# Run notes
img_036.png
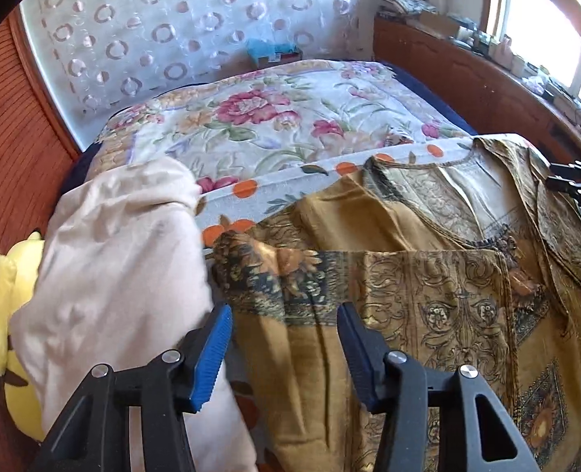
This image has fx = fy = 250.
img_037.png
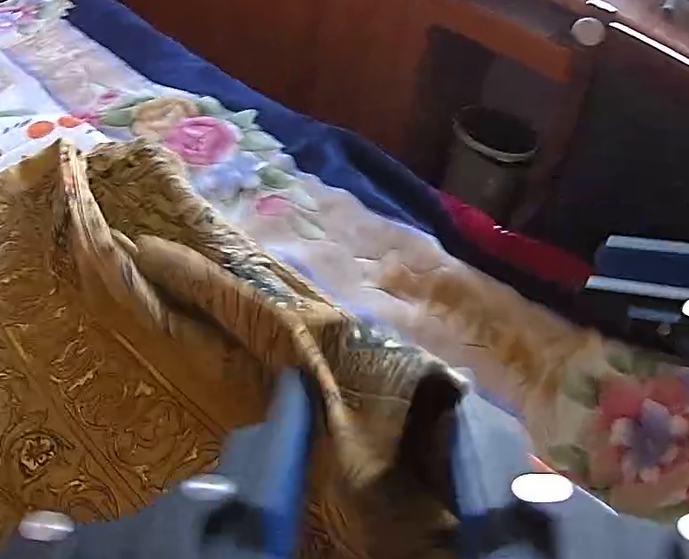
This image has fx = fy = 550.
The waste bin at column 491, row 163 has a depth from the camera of 1.28 metres.
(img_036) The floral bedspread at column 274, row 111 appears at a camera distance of 0.75 metres.
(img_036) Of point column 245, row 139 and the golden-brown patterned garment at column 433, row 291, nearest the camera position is the golden-brown patterned garment at column 433, row 291.
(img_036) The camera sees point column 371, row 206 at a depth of 0.17 metres.
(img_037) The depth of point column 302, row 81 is 1.38 metres.
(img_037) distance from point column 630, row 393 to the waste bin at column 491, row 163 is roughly 0.86 metres
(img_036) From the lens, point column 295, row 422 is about 0.09 metres away.
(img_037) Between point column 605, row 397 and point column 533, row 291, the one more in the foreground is point column 605, row 397.
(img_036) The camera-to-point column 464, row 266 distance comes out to 0.15 metres.
